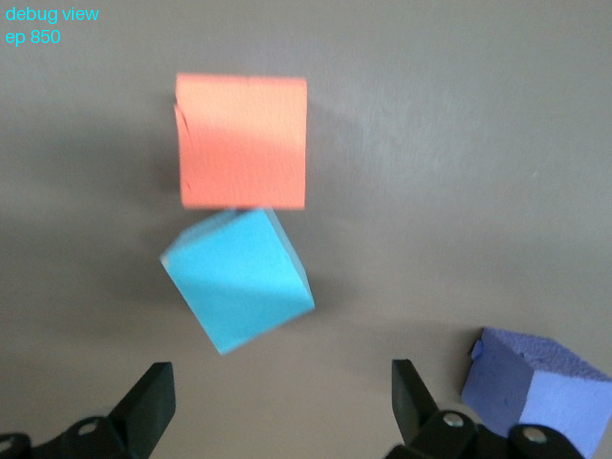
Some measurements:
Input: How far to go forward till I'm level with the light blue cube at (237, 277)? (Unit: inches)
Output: Approximately 1.2 in
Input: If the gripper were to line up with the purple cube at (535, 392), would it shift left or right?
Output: Right
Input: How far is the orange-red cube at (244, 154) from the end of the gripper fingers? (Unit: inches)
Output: Approximately 3.9 in
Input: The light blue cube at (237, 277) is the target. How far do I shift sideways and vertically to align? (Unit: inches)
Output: 1.0 in to the left / 1.3 in up
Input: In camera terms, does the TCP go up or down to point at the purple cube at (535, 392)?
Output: Down
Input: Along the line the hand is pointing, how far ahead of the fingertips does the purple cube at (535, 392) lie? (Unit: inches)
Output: Approximately 2.0 in
